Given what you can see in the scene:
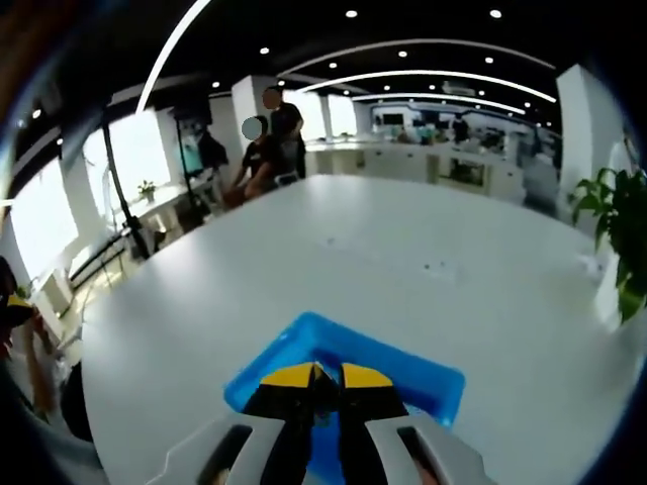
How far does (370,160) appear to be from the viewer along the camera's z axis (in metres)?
2.259

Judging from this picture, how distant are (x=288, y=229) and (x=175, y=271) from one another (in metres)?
0.299

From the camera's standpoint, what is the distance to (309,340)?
22.2cm

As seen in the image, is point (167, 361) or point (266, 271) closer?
point (167, 361)

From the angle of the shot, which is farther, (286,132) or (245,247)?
(286,132)

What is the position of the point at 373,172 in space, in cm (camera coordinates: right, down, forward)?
(55.3, -101.8, 232.4)

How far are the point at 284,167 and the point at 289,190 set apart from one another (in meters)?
1.237

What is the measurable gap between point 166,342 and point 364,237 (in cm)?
41.6

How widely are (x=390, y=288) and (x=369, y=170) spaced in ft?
7.682

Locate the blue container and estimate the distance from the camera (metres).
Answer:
[425, 384], 0.156 metres

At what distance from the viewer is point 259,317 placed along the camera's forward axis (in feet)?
0.926

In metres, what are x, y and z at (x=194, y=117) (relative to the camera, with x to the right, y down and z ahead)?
(-0.996, -1.071, 1.127)

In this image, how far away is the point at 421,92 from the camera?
3581 millimetres

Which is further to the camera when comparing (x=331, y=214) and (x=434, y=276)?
(x=331, y=214)

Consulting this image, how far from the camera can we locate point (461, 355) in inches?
7.60

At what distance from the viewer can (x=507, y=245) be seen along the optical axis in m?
0.356

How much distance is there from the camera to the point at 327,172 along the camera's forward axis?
2868 mm

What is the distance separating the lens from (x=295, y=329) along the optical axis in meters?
0.207
